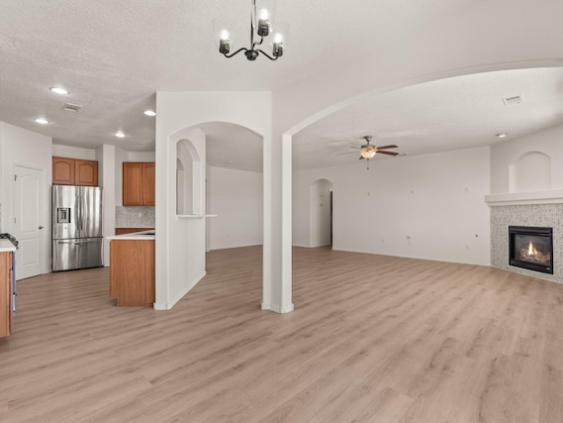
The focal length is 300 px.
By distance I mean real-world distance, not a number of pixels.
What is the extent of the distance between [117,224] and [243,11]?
21.0 ft

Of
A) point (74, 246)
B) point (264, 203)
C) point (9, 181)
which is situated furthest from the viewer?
point (74, 246)

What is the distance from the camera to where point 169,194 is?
377cm

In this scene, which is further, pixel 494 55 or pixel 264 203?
pixel 264 203

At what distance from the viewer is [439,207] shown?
7.84 m

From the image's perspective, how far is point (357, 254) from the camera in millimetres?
8909

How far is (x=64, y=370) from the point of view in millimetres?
2253

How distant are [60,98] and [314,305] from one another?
4439 millimetres

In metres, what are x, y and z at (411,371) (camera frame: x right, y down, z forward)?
(1.01, 1.26, 2.37)

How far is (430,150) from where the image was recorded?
7514mm

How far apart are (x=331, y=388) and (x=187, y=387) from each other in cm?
102

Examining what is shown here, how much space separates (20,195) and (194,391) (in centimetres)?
570

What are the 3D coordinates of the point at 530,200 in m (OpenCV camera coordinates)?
(4.90, -0.21, 6.05)

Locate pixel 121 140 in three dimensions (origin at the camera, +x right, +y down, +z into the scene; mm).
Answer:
(-3432, -1521, 6191)

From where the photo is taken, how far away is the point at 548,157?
5.93 meters

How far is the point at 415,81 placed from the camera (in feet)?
8.74

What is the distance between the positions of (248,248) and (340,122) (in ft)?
20.2

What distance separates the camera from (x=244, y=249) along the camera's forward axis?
9.91 m

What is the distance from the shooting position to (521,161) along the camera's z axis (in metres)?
6.47

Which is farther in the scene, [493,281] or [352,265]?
[352,265]

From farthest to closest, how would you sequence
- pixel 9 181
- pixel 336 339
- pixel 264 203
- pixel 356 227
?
pixel 356 227
pixel 9 181
pixel 264 203
pixel 336 339

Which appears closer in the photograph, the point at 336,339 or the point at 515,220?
the point at 336,339

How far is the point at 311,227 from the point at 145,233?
6811 mm
